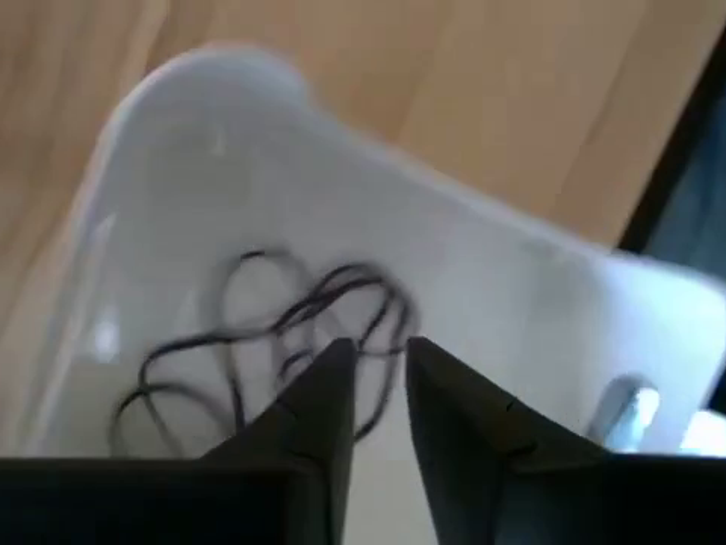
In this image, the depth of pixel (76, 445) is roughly 164 mm.
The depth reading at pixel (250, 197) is 168 mm.
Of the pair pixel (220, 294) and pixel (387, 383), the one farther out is pixel (387, 383).
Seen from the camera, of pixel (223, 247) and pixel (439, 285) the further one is pixel (439, 285).
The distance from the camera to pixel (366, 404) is 213 mm.
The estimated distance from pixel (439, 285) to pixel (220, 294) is 92 mm.
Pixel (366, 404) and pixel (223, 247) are 94 mm apart.
